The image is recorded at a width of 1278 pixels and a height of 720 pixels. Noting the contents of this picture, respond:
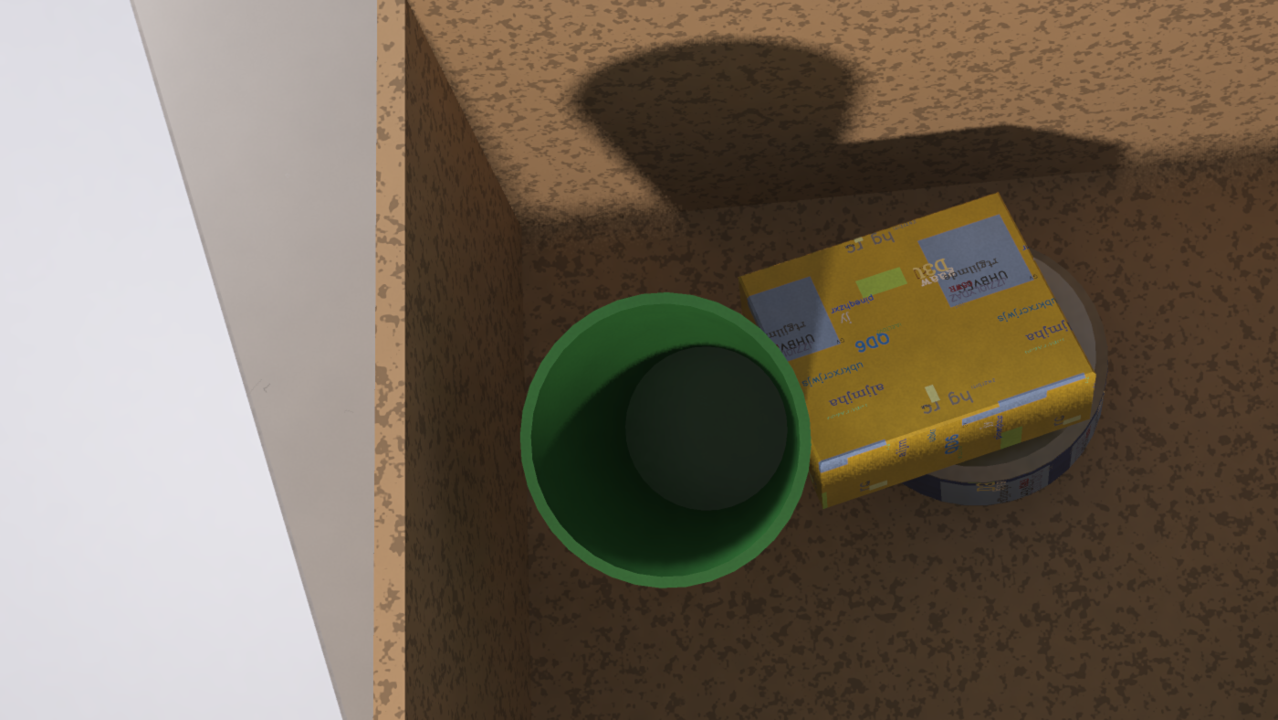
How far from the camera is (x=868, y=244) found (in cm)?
67.6

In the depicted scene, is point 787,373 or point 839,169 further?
point 839,169

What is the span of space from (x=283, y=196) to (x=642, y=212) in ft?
0.45

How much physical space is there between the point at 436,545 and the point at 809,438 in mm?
110

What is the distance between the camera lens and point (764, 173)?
0.74 m

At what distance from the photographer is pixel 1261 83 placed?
687 mm

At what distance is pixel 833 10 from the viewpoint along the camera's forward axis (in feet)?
2.08

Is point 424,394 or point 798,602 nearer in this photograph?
point 424,394

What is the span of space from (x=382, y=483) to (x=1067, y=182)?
29.7 cm

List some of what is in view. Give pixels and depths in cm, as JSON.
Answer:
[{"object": "cup", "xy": [665, 439], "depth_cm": 64.9}]

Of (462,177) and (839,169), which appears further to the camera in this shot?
(839,169)

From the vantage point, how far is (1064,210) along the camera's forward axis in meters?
0.74

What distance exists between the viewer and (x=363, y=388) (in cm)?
76.2

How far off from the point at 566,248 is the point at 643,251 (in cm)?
2.8

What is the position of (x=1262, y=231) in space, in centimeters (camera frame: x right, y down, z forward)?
(21.2, -4.4, 72.8)

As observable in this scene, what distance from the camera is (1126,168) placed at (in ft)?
2.44

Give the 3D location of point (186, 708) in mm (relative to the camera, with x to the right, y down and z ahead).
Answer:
(-313, 241, 1479)

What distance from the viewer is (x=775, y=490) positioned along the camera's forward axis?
2.008 ft
